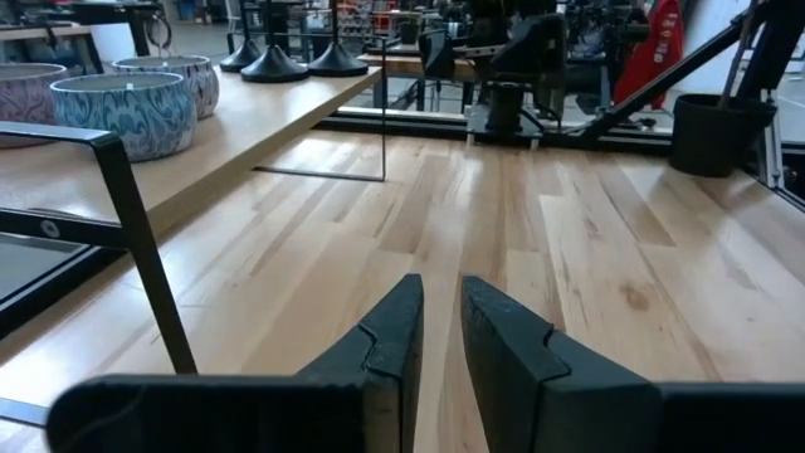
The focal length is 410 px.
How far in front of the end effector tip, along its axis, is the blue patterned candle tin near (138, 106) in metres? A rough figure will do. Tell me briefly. Something like 0.10 m.
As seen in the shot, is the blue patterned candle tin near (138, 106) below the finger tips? No.
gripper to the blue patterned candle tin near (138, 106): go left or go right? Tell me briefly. Left, judging by the image.
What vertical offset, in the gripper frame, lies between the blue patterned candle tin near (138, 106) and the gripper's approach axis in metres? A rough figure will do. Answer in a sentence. It's 0.05 m up.
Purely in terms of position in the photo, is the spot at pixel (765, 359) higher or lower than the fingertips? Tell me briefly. The spot at pixel (765, 359) is lower in the photo.
